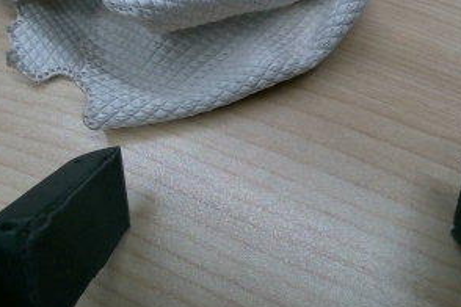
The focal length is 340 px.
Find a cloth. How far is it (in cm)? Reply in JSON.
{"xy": [187, 21], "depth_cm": 9.9}
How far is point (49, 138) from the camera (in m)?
0.109
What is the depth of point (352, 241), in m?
0.094
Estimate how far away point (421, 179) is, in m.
0.102
